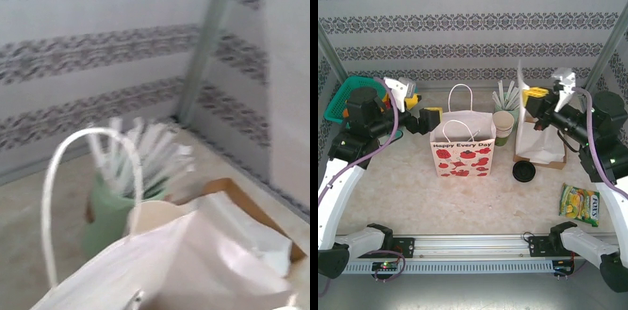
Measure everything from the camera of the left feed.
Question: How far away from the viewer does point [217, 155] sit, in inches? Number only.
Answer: 38.4

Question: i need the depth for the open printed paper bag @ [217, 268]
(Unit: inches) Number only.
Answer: 13.0

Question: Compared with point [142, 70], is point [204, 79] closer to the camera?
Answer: no

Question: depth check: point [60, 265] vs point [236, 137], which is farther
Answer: point [236, 137]

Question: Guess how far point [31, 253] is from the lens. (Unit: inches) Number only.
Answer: 21.9

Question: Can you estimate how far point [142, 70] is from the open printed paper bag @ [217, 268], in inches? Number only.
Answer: 22.8

